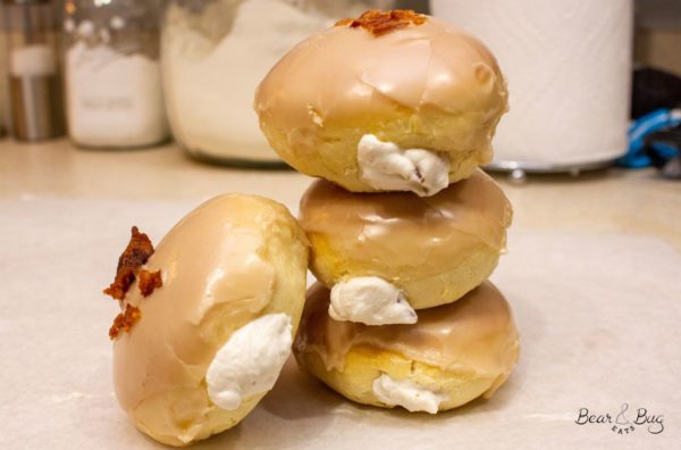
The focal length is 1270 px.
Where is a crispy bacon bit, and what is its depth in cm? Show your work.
Pixel: (384, 21)
Edges: (336, 24), (427, 17)
Apparent size = sqrt((427 - 336)^2 + (24 - 17)^2) = 91 px
Physical size ≈ 3.3 cm
Depth = focal length * physical size / apparent size = 1270 * 3.3 / 91 = 46.1 cm
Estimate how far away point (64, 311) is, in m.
0.584
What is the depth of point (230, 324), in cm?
43.5
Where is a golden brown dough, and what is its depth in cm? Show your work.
Pixel: (412, 352)
Edges: (296, 355), (516, 350)
Apparent size = sqrt((516 - 296)^2 + (355 - 350)^2) = 220 px
Physical size ≈ 8.3 cm
Depth = focal length * physical size / apparent size = 1270 * 8.3 / 220 = 47.9 cm
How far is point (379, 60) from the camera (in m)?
0.443
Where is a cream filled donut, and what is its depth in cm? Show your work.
Pixel: (384, 103)
Edges: (257, 108), (506, 99)
Apparent size = sqrt((506 - 257)^2 + (108 - 99)^2) = 249 px
Physical size ≈ 8.7 cm
Depth = focal length * physical size / apparent size = 1270 * 8.7 / 249 = 44.4 cm
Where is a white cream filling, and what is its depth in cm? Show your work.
Pixel: (250, 360)
Edges: (213, 402), (288, 316)
Apparent size = sqrt((288 - 213)^2 + (402 - 316)^2) = 114 px
Physical size ≈ 3.9 cm
Depth = focal length * physical size / apparent size = 1270 * 3.9 / 114 = 43.4 cm
